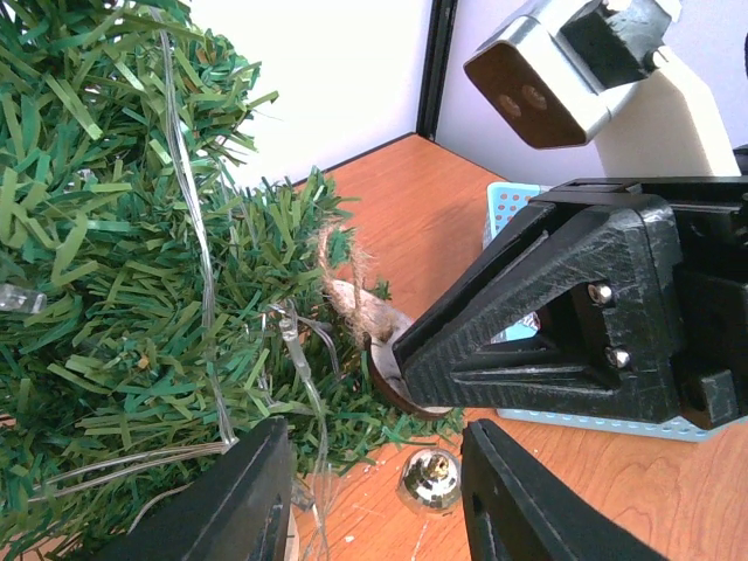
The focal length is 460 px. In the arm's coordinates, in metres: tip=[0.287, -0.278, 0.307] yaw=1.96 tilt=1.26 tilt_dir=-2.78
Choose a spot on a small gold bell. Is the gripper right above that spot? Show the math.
Small gold bell: at (429, 479)
Spot straight below the gripper: below the image
Error right in the image ≈ 0.038 m
Error up in the image ≈ 0.062 m
Image right, in the arm's axes = (cos(yaw), sin(yaw)) = (cos(1.96), sin(1.96)) = (-0.379, 0.925)
Image up, in the arm's axes = (-sin(yaw), cos(yaw)) = (-0.925, -0.379)
Move = error right × image right + error up × image up = 0.038 × (-0.379, 0.925) + 0.062 × (-0.925, -0.379) = (-0.072, 0.012) m
New position = tip + move = (0.287, -0.278) + (-0.072, 0.012) = (0.215, -0.266) m
Distance to move = √((-0.072)² + 0.012²) = 0.073 m
Lined up (within 0.02 m)? 0.073 ≥ 0.02, so no
